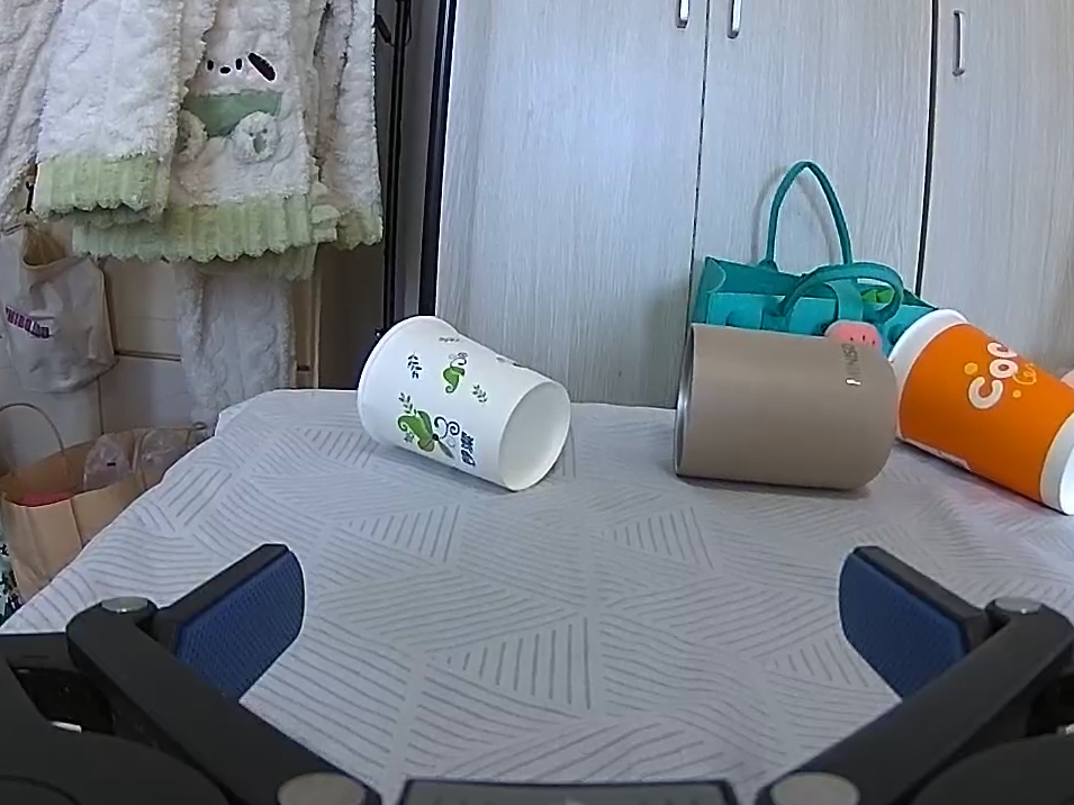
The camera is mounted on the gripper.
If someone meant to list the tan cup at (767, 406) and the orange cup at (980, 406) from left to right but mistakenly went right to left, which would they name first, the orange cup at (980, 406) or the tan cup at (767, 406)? the orange cup
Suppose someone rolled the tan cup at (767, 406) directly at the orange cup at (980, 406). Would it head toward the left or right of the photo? right
